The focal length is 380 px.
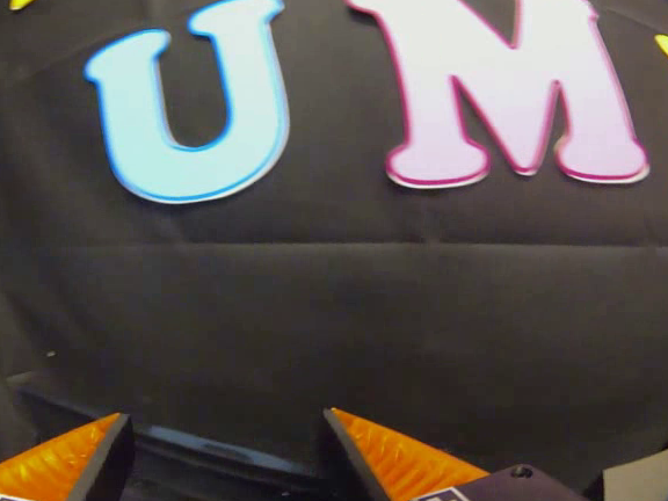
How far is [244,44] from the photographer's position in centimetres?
41.7

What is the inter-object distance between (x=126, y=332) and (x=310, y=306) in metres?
0.321

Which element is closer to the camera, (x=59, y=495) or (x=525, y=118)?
(x=59, y=495)

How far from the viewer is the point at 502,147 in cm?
39.8

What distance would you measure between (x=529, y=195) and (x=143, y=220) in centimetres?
51.8

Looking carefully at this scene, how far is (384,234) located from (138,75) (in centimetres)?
42.9

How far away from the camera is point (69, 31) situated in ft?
1.458

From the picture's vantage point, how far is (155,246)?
0.504 meters

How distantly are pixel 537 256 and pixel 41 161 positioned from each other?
0.786 meters

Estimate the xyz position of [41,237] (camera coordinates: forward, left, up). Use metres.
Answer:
(0.542, 0.525, 0.034)

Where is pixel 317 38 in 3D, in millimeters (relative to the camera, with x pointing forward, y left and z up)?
(402, 1, 296)

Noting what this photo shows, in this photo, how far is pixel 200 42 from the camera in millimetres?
423

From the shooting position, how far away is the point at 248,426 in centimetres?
53.3

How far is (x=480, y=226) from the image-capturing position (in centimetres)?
42.2

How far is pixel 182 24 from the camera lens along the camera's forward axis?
42.0cm

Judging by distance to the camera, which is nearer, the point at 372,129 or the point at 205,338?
the point at 372,129

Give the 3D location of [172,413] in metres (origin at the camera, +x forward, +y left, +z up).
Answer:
(0.560, 0.264, -0.329)

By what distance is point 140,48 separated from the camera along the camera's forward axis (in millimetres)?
436

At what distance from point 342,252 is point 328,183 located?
94 mm

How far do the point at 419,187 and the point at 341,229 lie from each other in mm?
108

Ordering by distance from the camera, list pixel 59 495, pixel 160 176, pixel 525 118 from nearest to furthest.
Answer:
1. pixel 59 495
2. pixel 525 118
3. pixel 160 176

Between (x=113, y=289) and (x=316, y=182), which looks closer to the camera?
(x=316, y=182)

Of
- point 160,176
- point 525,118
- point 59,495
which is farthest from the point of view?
point 160,176
